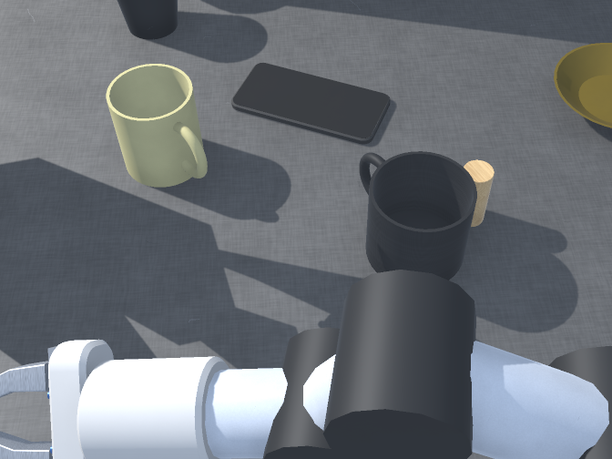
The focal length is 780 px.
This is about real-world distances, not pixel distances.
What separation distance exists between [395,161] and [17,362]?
0.362 meters

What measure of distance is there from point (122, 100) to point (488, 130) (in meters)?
0.376

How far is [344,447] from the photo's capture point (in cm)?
37.6

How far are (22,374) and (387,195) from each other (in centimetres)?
35.5

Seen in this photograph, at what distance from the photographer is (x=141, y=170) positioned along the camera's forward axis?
2.517ft

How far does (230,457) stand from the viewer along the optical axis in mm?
476

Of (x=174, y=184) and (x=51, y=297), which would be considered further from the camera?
(x=174, y=184)

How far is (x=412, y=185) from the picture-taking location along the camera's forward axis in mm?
721

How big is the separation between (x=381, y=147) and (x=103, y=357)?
0.400 m

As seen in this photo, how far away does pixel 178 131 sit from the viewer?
28.41 inches

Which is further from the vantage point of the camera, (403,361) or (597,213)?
(597,213)

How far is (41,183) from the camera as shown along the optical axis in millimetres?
788

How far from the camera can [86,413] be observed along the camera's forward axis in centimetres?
47.1

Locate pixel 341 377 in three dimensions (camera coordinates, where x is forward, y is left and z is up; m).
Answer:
(0.366, -0.017, -0.069)

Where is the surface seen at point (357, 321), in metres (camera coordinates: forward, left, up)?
(0.379, -0.025, -0.044)

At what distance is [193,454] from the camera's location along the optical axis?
18.06 inches

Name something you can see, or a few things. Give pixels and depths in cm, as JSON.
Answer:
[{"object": "phone", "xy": [311, 103], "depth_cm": 84.1}, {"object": "mug", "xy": [417, 204], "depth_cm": 74.2}]

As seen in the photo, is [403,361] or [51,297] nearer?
[403,361]
